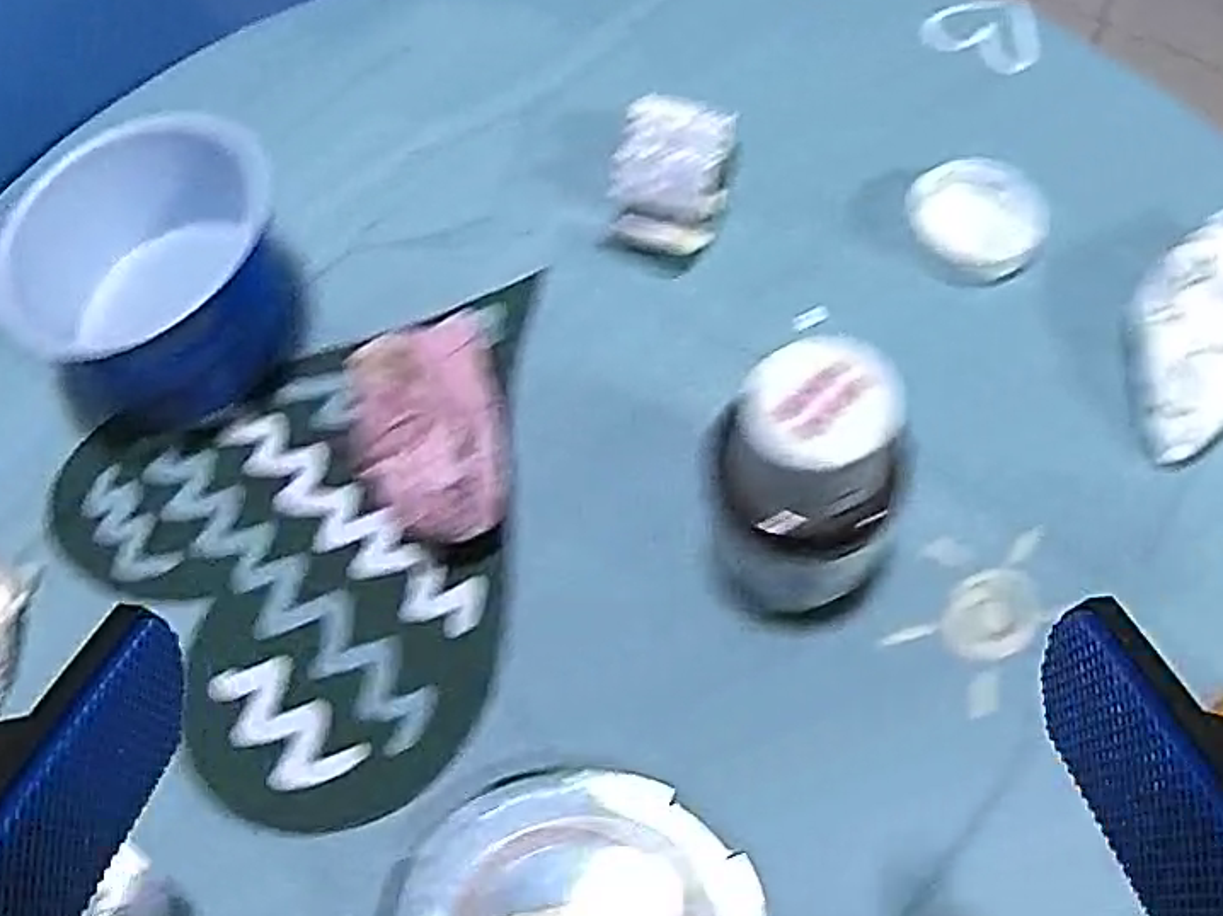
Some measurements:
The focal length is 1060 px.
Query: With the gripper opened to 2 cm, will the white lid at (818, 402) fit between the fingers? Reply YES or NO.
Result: NO
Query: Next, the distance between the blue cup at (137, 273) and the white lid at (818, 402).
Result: Around 22 cm.
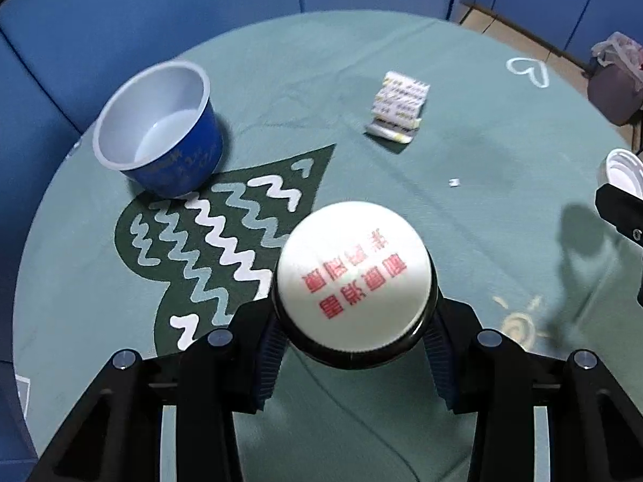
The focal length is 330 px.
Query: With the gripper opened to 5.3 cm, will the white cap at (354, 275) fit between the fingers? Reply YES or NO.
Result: YES
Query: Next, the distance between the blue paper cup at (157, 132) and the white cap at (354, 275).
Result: Around 21 cm.
